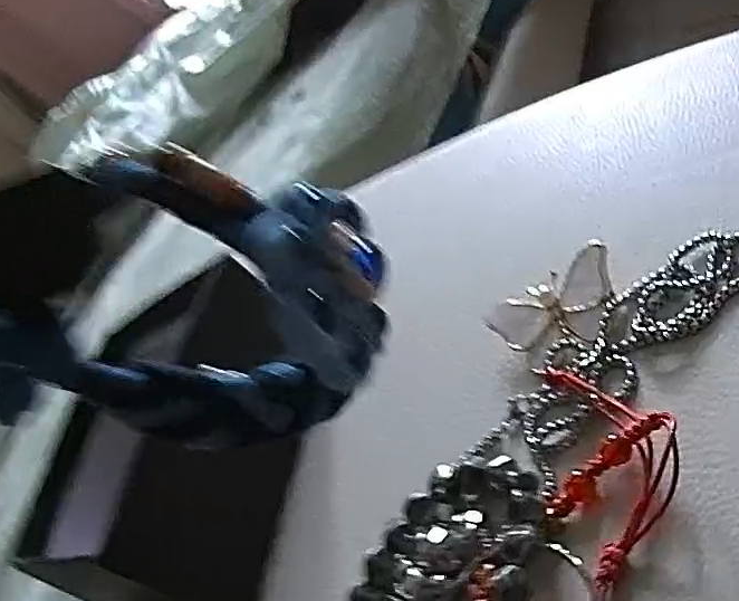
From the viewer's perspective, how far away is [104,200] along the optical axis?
0.346ft

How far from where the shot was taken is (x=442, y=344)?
0.22m

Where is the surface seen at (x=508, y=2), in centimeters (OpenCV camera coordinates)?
(16.9, -44.0, 92.2)

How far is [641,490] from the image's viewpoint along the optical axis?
136 mm

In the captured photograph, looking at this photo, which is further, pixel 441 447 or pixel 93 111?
pixel 93 111

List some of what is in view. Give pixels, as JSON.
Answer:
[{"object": "red cord bracelet", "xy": [600, 486]}]

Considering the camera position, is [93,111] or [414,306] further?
[93,111]

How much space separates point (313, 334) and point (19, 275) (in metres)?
0.05

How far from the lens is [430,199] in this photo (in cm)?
29.3

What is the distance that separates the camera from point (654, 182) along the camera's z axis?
0.20 metres

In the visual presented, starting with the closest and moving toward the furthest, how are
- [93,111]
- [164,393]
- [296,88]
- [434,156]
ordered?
[164,393]
[434,156]
[296,88]
[93,111]

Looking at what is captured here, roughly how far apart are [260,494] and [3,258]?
0.15 metres

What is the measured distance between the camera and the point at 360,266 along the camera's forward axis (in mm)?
109

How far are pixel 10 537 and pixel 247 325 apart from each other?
37.5 centimetres

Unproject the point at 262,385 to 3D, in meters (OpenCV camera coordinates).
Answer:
(-0.016, 0.012, 0.102)

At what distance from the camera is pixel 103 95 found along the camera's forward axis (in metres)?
1.45

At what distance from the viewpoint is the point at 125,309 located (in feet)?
1.88

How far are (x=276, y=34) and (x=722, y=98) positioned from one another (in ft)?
2.11
